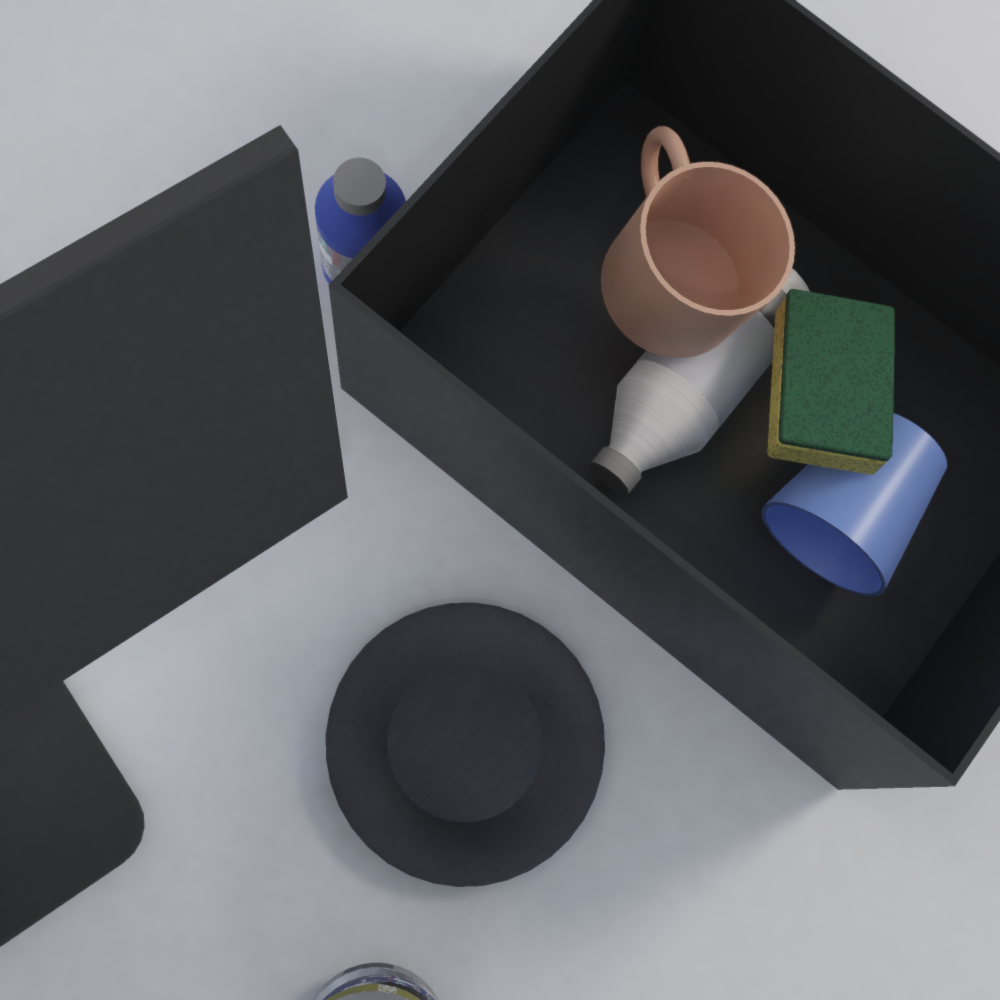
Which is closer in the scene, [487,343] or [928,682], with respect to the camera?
[928,682]

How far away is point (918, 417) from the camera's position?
0.850 m

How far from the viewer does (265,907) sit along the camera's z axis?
75.0 cm

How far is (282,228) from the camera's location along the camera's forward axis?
1.131 ft

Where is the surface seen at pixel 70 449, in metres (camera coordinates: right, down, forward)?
(-0.129, -0.015, 0.387)

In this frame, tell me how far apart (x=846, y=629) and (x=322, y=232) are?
16.04 inches

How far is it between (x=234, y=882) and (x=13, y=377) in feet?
1.634

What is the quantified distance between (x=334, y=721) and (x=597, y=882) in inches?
7.25

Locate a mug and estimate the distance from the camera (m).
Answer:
(696, 252), 0.783 m

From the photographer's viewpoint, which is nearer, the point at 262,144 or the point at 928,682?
the point at 262,144

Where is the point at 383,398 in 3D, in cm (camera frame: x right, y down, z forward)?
(-7.0, -6.1, 77.2)

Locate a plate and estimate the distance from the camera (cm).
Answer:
[465,744], 77.7 cm

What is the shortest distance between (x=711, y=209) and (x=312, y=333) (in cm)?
40.2

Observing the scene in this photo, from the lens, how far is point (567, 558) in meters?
0.783

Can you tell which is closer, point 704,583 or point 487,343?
point 704,583

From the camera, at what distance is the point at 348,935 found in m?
0.750

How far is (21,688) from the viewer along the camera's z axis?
599mm

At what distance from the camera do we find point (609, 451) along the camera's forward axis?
0.781 meters

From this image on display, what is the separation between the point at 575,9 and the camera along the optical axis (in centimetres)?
90.3
